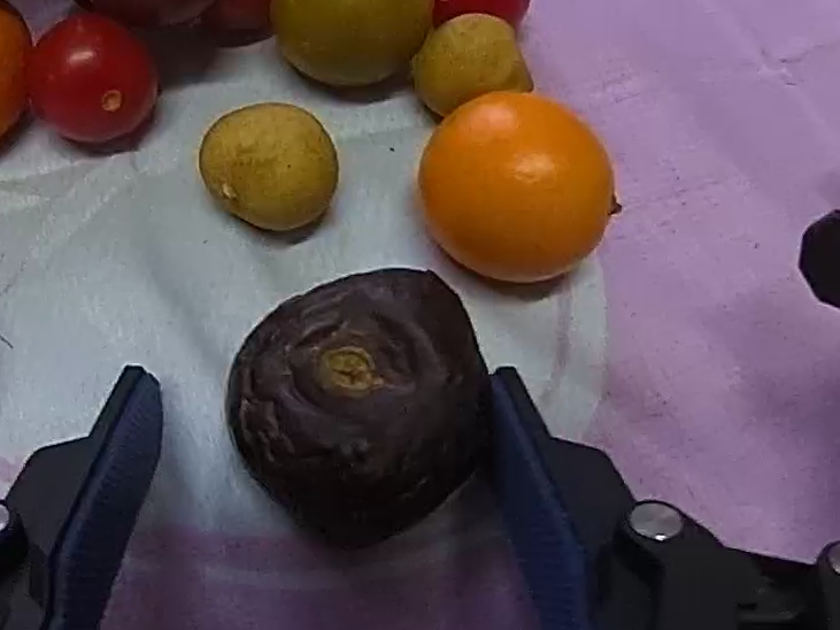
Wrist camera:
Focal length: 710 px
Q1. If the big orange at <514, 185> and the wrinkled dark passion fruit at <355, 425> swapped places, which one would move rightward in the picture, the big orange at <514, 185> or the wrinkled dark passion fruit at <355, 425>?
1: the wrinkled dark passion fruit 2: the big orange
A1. 1

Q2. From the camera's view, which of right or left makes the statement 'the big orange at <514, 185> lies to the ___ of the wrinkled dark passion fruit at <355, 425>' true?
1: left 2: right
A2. 2

